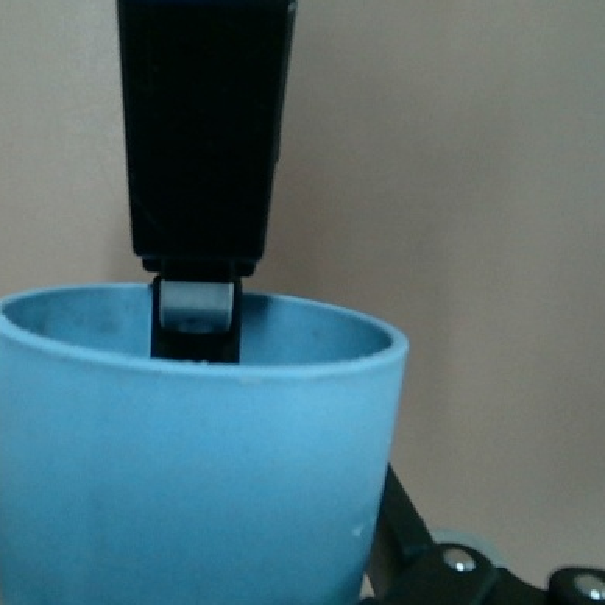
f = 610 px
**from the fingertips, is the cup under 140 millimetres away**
yes

